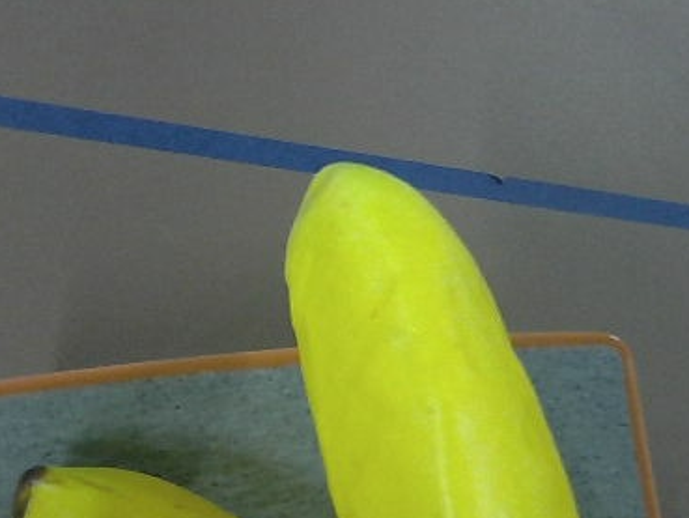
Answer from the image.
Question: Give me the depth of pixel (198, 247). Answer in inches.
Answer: 11.4 inches

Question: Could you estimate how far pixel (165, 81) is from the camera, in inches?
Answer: 11.8 inches

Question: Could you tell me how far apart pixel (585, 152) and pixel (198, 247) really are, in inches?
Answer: 5.9 inches

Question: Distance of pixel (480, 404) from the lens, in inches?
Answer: 5.7 inches

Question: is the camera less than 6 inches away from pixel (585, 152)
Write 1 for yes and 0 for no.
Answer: 0

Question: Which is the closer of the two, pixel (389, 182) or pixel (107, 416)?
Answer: pixel (389, 182)

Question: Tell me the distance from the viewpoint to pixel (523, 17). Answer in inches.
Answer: 13.2 inches

